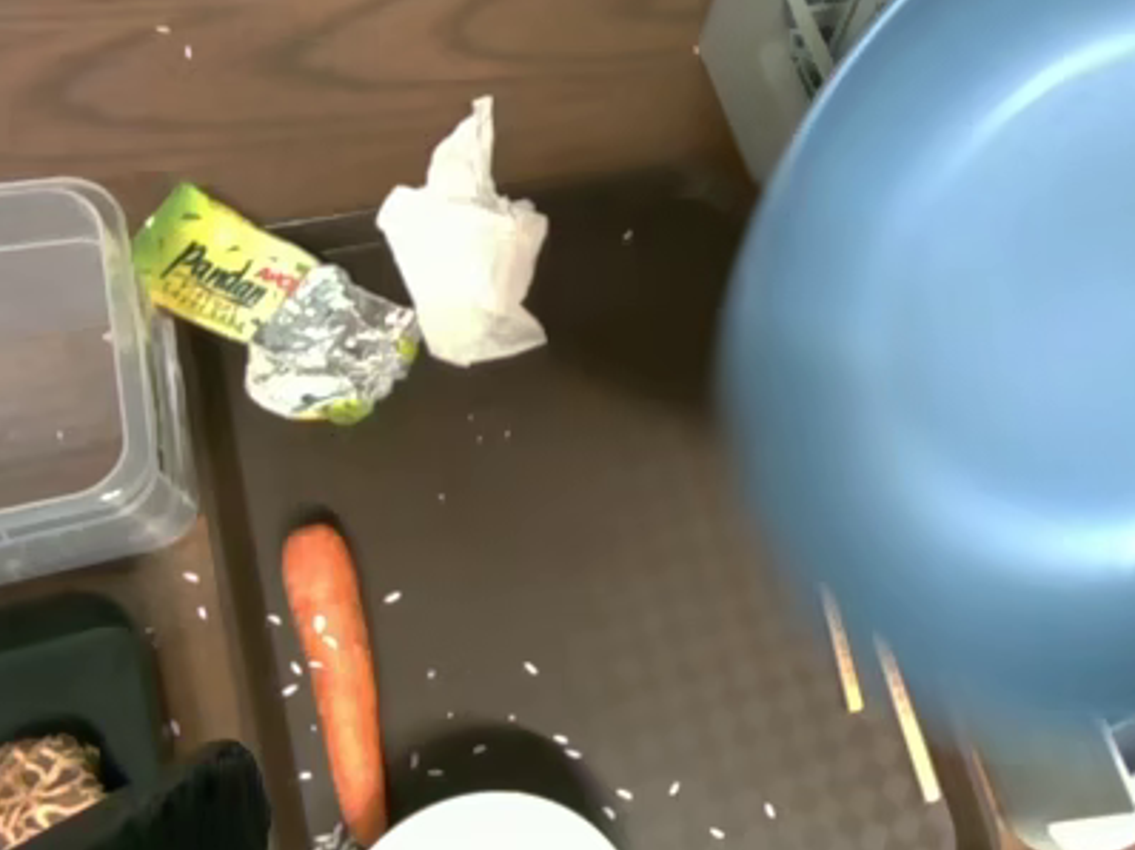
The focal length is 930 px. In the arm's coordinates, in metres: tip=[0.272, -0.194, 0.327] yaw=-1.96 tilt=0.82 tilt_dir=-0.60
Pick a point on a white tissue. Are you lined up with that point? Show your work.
White tissue: pixel (466, 238)
Where the gripper would land if lowered straight down: (539, 781)
Gap right in the picture ≈ -0.052 m
Gap up in the picture ≈ 0.245 m
Picture right, in the arm's axes = (cos(yaw), sin(yaw)) = (cos(-1.96), sin(-1.96)) = (-0.379, -0.925)
Picture up, in the arm's axes = (-sin(yaw), cos(yaw)) = (0.925, -0.379)
Move = gap right × picture right + gap up × picture up = -0.052 × (-0.379, -0.925) + 0.245 × (0.925, -0.379) = (0.246, -0.045) m
Goal = tip + move = (0.272, -0.194) + (0.246, -0.045) = (0.518, -0.239) m
Length of the move = √(0.246² + (-0.045)²) = 0.250 m
Lined up (within 0.02 m)? 0.250 ≥ 0.02, so no
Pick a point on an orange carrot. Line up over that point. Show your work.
Orange carrot: pixel (315, 554)
Where the gripper would land if lowered straight down: (539, 781)
Gap right in the picture ≈ -0.099 m
Gap up in the picture ≈ 0.089 m
Picture right, in the arm's axes = (cos(yaw), sin(yaw)) = (cos(-1.96), sin(-1.96)) = (-0.379, -0.925)
Picture up, in the arm's axes = (-sin(yaw), cos(yaw)) = (0.925, -0.379)
Move = gap right × picture right + gap up × picture up = -0.099 × (-0.379, -0.925) + 0.089 × (0.925, -0.379) = (0.120, 0.058) m
Goal = tip + move = (0.272, -0.194) + (0.120, 0.058) = (0.392, -0.136) m
Length of the move = √(0.120² + 0.058²) = 0.133 m
Already lined up (within 0.02 m)? 0.133 ≥ 0.02, so no
